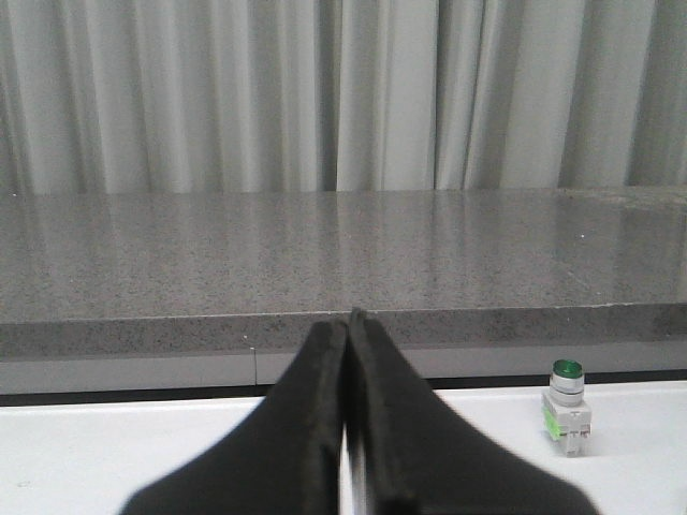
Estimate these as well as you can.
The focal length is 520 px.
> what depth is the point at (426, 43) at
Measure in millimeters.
1078 millimeters, roughly.
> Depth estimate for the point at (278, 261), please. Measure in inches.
Looks like 27.9 inches.
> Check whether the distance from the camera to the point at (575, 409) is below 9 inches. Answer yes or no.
no
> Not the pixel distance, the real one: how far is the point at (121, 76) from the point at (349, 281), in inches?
It's about 30.1 inches.
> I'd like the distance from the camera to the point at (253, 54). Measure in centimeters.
Depth: 108.1 centimeters.
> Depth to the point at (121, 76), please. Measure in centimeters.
110.0 centimeters, roughly.
